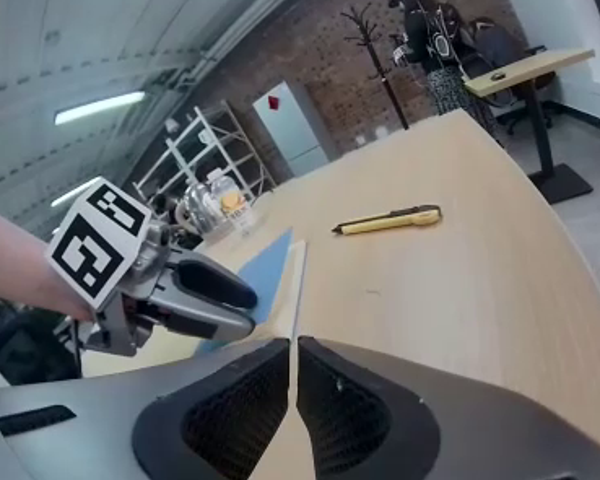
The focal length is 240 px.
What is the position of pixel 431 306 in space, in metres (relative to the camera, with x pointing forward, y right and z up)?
(0.186, 0.106, -0.055)

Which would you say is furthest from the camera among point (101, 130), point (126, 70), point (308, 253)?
point (101, 130)

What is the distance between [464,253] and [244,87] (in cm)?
388.0

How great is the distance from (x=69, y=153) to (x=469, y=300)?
4.773 m

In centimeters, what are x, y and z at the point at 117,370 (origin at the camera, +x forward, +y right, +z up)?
(37.5, -34.1, -25.4)

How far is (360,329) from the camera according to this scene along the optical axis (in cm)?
20.9

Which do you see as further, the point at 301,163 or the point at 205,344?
the point at 301,163

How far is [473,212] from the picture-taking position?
0.245m

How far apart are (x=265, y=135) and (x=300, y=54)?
1.289 metres

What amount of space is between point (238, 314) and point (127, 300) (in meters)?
0.096

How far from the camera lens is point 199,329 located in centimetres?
20.6

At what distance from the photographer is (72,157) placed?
9.670 ft

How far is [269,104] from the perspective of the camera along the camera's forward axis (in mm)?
2654

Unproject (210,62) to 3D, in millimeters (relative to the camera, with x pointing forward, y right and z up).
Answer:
(2956, -1299, 2587)

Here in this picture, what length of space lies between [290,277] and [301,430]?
0.681 ft

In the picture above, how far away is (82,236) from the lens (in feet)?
0.467

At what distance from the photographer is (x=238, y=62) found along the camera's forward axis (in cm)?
300.2

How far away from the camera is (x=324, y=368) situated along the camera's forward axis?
8.5 centimetres

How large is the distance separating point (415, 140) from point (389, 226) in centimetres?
40.5

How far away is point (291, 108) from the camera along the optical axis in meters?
2.578

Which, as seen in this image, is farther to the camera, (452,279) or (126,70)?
(126,70)

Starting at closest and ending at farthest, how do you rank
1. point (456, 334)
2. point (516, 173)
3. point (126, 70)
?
point (456, 334) < point (516, 173) < point (126, 70)

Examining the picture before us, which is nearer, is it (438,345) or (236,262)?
(438,345)
